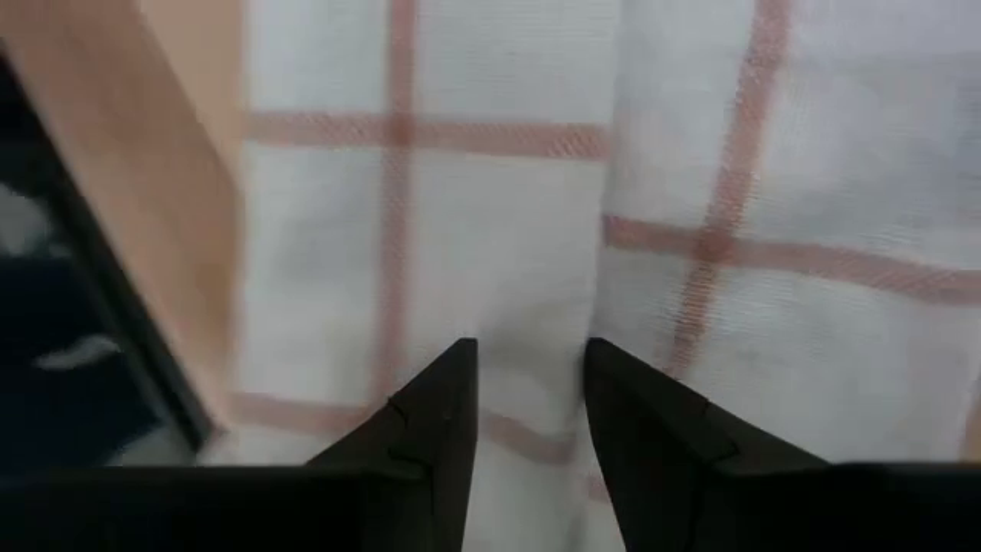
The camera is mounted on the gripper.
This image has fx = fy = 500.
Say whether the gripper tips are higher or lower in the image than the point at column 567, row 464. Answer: The gripper tips are higher in the image.
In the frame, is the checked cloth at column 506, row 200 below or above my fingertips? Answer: The checked cloth at column 506, row 200 appears above the fingertips in the frame.
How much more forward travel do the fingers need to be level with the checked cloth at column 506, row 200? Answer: The checked cloth at column 506, row 200 is 1.6 cm ahead.
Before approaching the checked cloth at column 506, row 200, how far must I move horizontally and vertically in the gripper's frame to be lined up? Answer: Move 0.7 cm to the left and 3.3 cm up.
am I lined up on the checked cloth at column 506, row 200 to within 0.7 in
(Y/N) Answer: N
